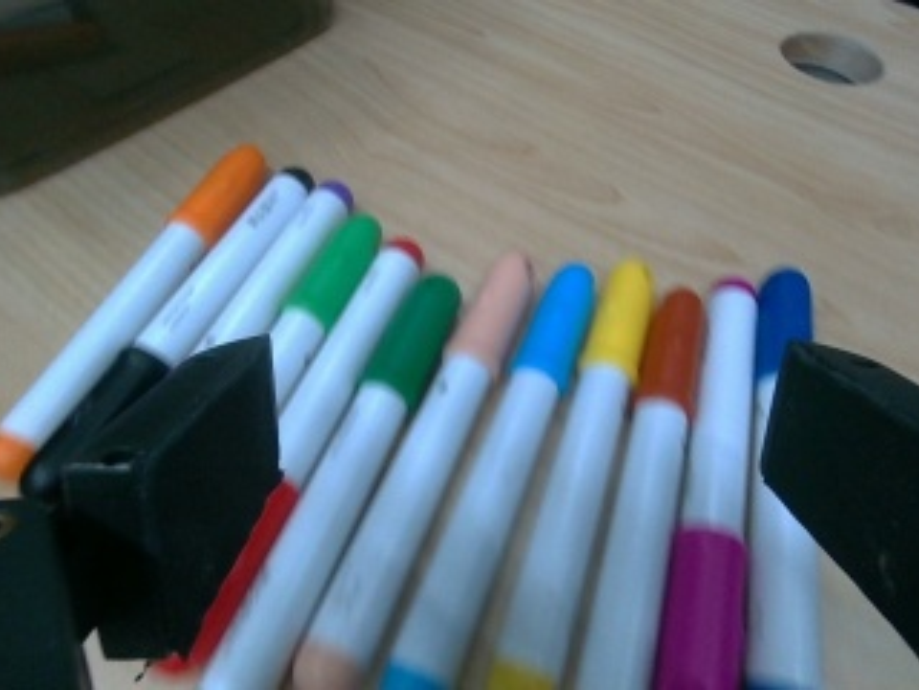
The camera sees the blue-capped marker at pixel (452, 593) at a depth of 13.9 cm.
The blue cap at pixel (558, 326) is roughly 1.5 cm across.
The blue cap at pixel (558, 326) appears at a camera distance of 18.5 cm.
